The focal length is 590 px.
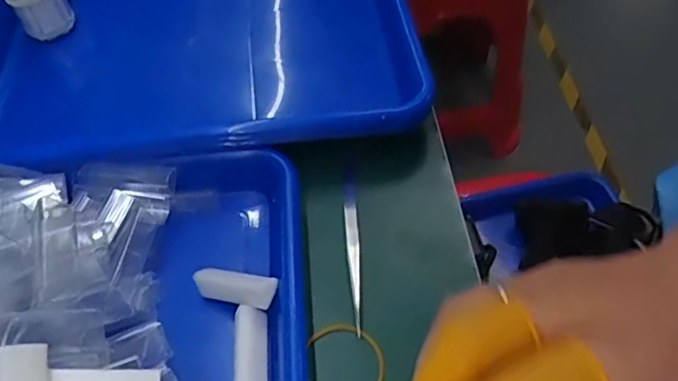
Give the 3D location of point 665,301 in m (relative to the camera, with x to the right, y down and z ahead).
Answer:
(0.098, 0.033, 0.176)

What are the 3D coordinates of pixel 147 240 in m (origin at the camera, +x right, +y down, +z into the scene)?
(-0.116, 0.030, 0.353)

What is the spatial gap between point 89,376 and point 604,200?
0.620m

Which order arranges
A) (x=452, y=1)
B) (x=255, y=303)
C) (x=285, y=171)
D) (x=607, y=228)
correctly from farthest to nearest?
(x=452, y=1), (x=607, y=228), (x=285, y=171), (x=255, y=303)

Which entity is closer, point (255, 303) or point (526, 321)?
point (526, 321)

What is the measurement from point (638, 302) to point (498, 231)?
541 mm

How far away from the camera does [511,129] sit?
58.09 inches

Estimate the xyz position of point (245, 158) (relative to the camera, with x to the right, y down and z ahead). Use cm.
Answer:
(-6.1, -2.1, 38.2)

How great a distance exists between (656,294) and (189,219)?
27.1cm

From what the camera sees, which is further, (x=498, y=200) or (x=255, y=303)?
(x=498, y=200)

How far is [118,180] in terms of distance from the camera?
14.12 inches

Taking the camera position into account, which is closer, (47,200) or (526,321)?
(526,321)

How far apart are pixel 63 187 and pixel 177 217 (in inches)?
2.66

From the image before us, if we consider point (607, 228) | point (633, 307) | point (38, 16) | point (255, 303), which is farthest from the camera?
point (607, 228)

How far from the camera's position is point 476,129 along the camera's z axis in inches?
56.77

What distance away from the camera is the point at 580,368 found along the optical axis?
159 mm

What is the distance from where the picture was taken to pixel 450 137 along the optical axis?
1422 mm

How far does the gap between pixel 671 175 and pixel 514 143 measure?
1205 millimetres

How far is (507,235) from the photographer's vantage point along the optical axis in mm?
704

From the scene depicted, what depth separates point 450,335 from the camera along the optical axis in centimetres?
18.2

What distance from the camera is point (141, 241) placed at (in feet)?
1.147

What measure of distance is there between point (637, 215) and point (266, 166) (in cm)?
43.6

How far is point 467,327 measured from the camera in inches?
7.17
